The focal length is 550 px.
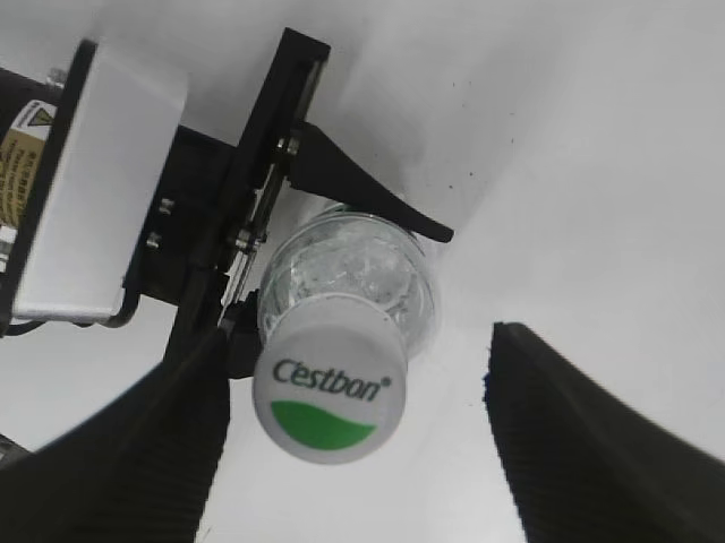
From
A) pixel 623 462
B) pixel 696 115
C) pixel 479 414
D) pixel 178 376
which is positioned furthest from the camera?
pixel 479 414

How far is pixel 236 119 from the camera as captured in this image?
279 millimetres

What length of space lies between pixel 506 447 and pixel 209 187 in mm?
130

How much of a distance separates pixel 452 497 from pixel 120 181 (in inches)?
9.79

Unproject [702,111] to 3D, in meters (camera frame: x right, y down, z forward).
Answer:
(0.154, -0.064, 0.257)

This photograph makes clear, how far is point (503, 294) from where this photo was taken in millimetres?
280

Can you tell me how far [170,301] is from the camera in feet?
0.677

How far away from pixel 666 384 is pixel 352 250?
204 mm

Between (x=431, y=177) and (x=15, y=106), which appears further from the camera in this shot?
(x=431, y=177)

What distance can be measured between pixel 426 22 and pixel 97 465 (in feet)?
0.799

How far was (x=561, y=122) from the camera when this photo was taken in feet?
0.868

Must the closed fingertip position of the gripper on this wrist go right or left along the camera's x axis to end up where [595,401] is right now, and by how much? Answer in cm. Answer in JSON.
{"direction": "right", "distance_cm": 3.7}

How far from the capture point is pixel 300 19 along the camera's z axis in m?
0.269

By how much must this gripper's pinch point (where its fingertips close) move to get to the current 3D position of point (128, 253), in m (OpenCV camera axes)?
(-0.057, -0.025, 0.016)

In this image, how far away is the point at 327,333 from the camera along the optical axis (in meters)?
0.109

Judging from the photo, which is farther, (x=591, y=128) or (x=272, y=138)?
(x=591, y=128)

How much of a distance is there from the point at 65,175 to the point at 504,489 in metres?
0.264

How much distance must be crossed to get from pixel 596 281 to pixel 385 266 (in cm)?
15.6

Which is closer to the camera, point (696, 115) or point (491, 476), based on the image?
point (696, 115)

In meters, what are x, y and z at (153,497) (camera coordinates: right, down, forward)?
(-0.031, 0.036, 0.082)

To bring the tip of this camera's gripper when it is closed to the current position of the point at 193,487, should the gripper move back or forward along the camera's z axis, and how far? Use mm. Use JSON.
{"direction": "back", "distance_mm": 22}

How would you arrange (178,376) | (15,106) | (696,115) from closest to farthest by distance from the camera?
(178,376) < (15,106) < (696,115)

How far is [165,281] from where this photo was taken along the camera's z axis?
0.654ft

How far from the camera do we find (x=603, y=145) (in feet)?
0.866

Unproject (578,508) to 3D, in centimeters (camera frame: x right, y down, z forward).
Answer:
(2.9, 3.6, 7.7)

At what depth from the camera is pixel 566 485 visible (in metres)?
0.082

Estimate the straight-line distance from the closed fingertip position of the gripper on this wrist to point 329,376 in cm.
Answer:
1.2
